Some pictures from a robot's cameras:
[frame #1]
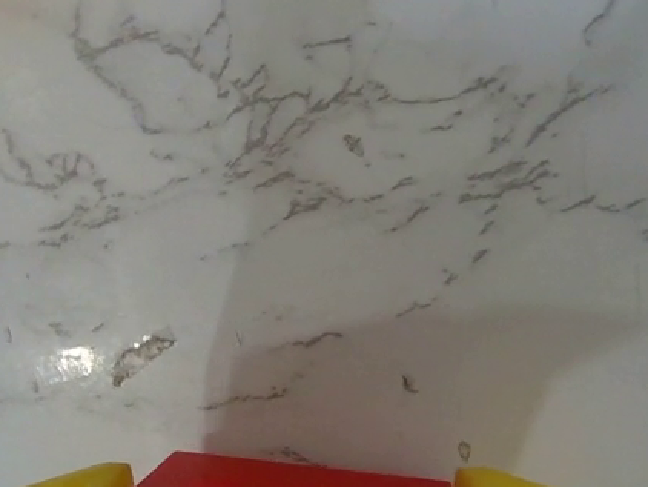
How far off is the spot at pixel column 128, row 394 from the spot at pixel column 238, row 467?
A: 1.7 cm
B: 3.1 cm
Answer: B
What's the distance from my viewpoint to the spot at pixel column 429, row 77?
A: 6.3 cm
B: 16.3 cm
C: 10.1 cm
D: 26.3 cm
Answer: C
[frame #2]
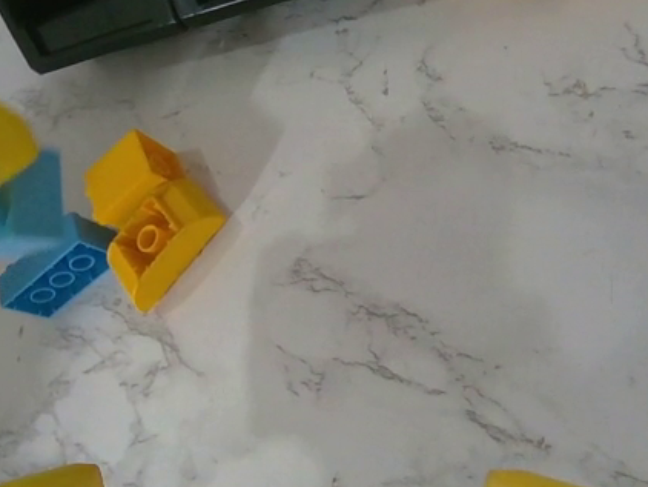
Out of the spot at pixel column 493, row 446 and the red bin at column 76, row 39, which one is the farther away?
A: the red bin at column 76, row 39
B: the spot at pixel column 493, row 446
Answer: A
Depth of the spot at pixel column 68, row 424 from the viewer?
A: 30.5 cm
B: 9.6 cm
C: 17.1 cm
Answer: A
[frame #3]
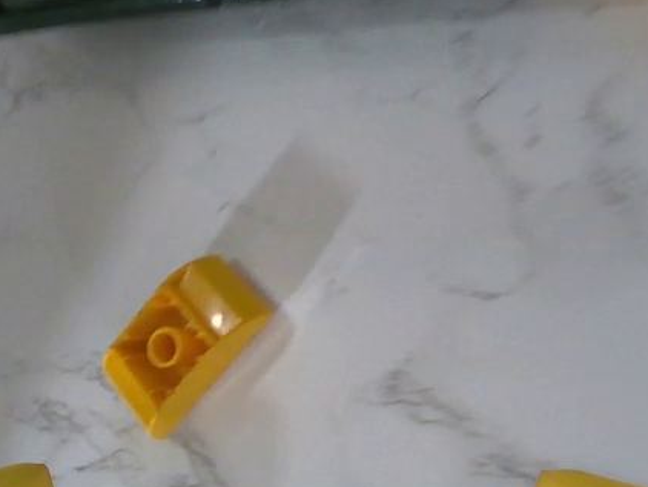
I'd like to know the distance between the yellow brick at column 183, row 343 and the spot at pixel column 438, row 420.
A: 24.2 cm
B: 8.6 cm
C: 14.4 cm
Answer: B
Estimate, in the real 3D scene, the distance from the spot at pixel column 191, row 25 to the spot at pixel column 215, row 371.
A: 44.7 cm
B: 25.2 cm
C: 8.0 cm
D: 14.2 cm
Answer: D
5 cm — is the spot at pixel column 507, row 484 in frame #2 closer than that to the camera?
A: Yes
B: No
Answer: B
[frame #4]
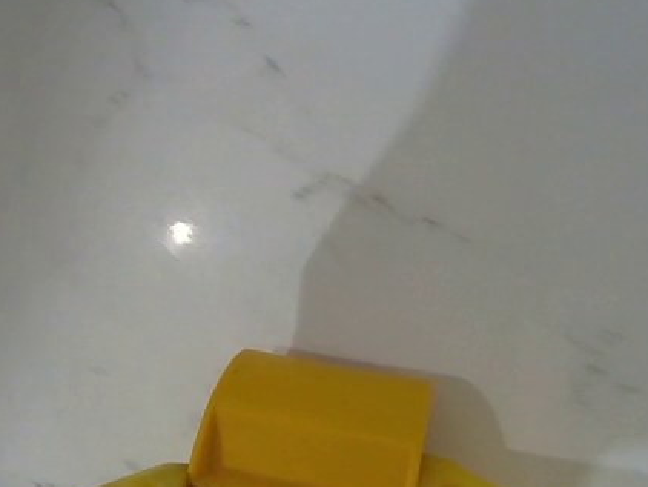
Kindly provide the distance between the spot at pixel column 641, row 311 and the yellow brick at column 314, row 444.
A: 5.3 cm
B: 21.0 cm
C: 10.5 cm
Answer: A
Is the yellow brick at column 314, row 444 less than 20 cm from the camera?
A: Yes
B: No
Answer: A
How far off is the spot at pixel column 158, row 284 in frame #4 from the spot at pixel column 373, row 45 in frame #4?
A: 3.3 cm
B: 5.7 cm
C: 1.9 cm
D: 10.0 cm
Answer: B
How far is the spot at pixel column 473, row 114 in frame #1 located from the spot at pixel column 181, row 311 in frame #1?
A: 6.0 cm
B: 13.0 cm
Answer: A
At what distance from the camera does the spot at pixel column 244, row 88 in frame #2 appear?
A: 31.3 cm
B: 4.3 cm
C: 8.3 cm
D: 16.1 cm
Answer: A
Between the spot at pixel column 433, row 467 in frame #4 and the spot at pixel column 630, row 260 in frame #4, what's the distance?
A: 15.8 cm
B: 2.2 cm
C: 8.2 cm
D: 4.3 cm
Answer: D
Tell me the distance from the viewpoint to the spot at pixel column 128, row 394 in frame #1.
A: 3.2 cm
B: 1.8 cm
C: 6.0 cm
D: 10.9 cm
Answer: D
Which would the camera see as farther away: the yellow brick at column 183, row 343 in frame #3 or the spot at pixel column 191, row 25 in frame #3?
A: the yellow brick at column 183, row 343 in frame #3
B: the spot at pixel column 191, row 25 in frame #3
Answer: B
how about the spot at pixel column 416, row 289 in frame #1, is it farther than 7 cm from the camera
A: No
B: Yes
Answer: B
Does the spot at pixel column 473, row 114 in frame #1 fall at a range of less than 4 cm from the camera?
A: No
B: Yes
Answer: A
